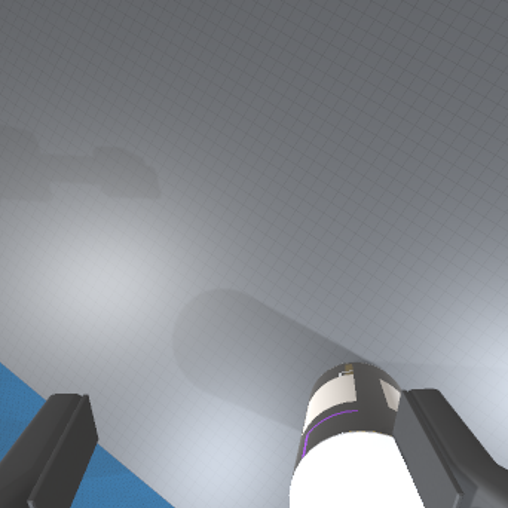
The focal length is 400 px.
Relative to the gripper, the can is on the right.
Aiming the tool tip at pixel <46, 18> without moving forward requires 155 millimeters to the left and 129 millimeters up.
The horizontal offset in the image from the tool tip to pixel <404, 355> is 109 millimeters to the right.
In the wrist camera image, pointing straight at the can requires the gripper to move down.
